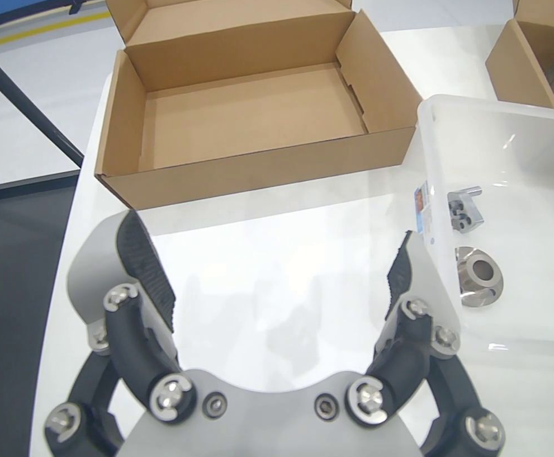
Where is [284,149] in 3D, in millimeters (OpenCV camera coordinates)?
(7, -72, 244)

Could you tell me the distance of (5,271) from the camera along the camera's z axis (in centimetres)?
45.3

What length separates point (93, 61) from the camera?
1169mm

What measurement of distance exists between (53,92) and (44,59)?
30.7cm

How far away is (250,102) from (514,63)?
0.337 meters

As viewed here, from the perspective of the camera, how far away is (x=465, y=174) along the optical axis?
0.986 feet

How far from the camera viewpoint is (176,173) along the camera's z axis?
0.242 m

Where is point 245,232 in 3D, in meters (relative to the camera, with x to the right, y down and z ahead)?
(-0.032, 0.005, 0.276)

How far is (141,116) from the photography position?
33.5 cm

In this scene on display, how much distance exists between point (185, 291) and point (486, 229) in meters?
0.309

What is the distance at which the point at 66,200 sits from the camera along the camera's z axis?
0.521 meters

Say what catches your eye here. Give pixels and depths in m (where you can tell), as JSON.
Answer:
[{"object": "clear plastic bin", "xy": [426, 107]}, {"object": "pin", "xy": [464, 209], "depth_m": 0.272}, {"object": "flanged bushing", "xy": [480, 274], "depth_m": 0.254}]

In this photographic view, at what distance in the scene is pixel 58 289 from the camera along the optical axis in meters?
0.252

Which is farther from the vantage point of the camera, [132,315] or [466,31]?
[466,31]

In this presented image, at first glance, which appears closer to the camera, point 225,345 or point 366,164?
point 225,345

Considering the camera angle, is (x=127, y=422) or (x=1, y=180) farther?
(x=1, y=180)

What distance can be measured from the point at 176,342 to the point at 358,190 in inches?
9.32

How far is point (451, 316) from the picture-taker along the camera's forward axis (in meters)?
0.090
